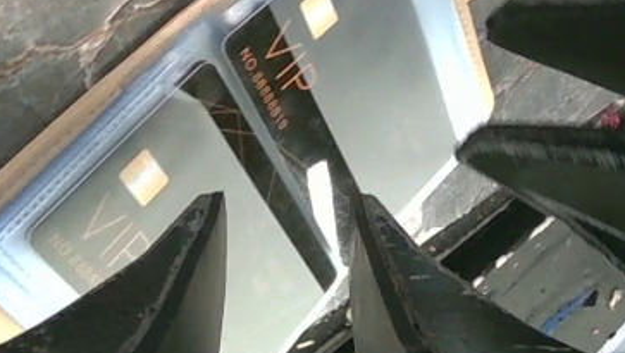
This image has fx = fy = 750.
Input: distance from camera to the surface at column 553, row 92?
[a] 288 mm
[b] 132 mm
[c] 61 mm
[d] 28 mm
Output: [a]
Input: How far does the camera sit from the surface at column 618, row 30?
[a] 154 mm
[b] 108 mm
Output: [a]
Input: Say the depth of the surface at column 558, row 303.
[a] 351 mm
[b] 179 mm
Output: [a]
